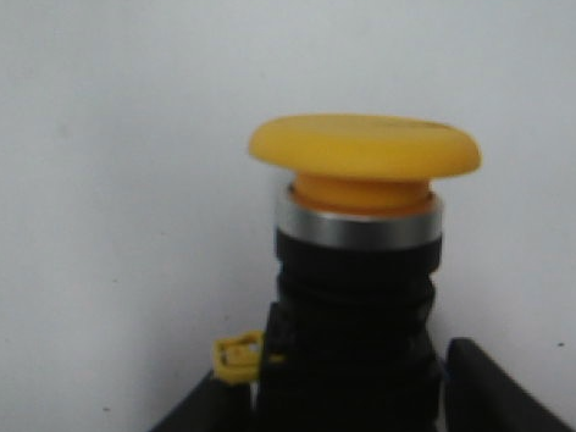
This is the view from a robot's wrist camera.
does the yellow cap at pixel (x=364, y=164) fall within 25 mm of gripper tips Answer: No.
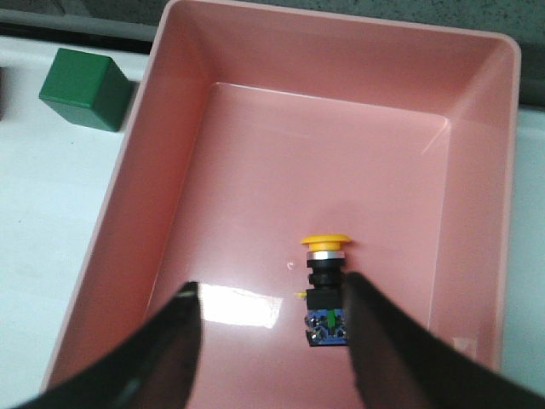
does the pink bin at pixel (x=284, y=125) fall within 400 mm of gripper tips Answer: Yes.
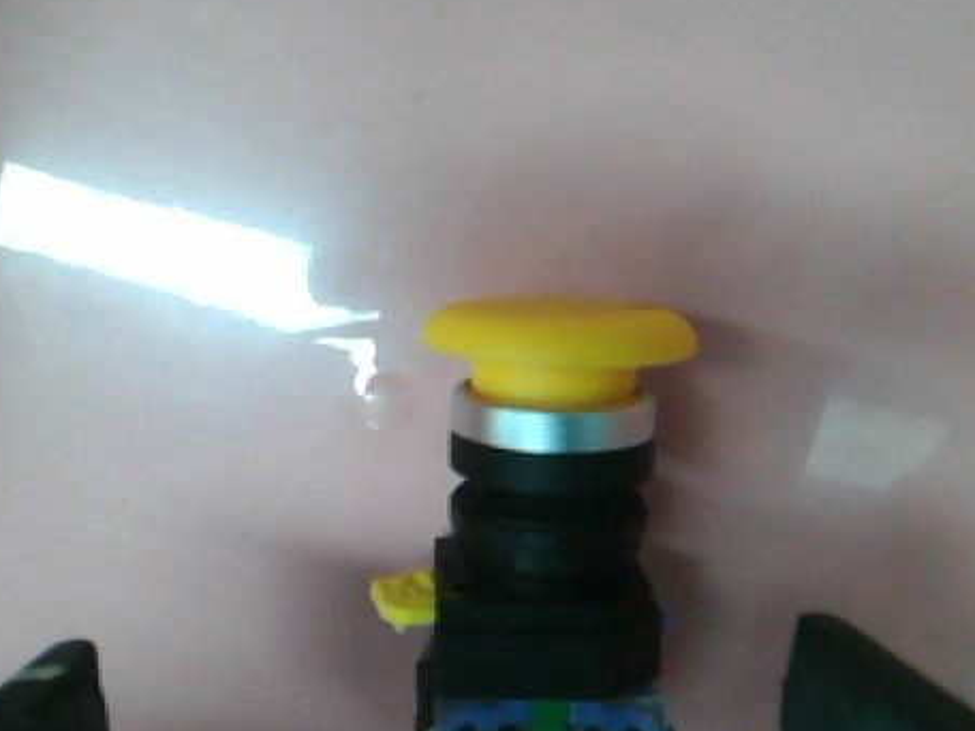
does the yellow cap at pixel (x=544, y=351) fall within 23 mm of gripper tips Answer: No.
